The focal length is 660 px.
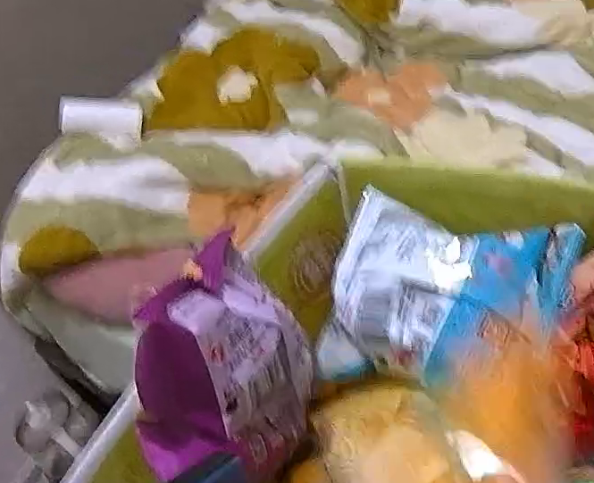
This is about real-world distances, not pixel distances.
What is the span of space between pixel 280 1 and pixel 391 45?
23.5cm

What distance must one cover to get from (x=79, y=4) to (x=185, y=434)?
1.102 meters

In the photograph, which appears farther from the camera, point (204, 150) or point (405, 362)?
point (204, 150)

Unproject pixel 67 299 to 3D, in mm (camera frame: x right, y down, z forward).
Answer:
(-332, 75, 913)

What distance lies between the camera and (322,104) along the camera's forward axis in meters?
0.968

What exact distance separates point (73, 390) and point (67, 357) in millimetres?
109

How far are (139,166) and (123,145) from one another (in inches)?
4.81

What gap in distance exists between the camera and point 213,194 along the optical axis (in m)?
0.859

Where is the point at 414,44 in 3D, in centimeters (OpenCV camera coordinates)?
(18.0, -32.5, 104.8)

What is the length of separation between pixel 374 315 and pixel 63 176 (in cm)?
75.7

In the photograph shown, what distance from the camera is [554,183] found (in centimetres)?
30.7

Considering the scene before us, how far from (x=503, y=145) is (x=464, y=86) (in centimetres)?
20.0

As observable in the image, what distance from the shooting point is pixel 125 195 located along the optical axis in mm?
851

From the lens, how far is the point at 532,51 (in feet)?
3.043

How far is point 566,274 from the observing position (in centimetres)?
27.5

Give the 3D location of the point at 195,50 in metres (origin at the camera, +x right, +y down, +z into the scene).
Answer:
(-0.185, -0.327, 1.113)

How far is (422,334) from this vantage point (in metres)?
0.271

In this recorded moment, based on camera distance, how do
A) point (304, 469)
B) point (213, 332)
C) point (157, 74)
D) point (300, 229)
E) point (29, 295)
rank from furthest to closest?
1. point (157, 74)
2. point (29, 295)
3. point (300, 229)
4. point (304, 469)
5. point (213, 332)

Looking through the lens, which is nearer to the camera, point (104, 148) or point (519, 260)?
point (519, 260)

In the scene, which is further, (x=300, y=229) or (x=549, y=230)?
(x=300, y=229)

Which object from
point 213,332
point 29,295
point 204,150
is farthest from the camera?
point 29,295

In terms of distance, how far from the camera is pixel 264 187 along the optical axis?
2.819ft

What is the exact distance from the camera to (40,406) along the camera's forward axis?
113.2 cm
